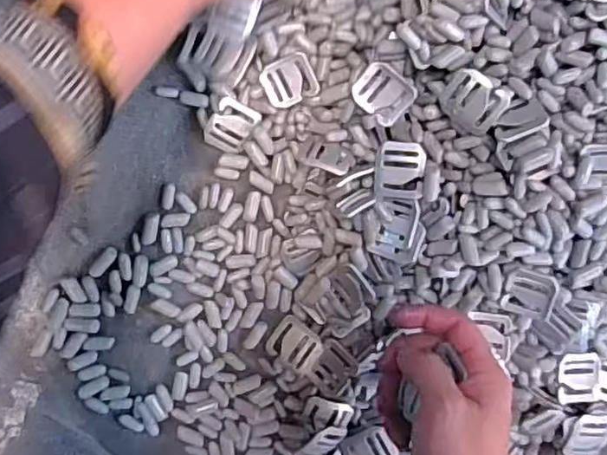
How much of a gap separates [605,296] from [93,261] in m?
0.333

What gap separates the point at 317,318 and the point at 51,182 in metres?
0.249

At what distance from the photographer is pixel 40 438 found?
0.386 meters

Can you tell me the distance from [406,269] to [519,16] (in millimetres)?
172

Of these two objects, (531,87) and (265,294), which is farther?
(265,294)

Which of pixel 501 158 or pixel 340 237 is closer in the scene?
pixel 501 158

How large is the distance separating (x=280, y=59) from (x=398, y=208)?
0.400 feet

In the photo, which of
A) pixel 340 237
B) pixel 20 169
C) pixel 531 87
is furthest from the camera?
pixel 340 237

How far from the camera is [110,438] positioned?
42.7cm

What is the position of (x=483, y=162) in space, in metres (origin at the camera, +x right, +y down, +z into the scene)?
(0.110, -0.040, 0.379)

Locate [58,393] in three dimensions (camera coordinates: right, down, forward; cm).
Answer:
(-15.8, 10.6, 41.4)

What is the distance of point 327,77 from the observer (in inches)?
15.62

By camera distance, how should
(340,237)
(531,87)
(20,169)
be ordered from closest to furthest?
1. (20,169)
2. (531,87)
3. (340,237)

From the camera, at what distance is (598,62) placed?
0.346 meters

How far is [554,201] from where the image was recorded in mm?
368

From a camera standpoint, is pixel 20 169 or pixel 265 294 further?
pixel 265 294

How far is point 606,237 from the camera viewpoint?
14.89 inches

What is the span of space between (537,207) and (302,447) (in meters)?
0.231

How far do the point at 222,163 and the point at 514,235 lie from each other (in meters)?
0.194

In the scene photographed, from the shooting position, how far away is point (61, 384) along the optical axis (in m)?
0.417

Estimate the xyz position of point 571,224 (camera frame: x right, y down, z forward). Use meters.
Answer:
(0.159, -0.002, 0.372)

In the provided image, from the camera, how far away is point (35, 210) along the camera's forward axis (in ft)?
0.752

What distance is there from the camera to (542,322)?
403 mm
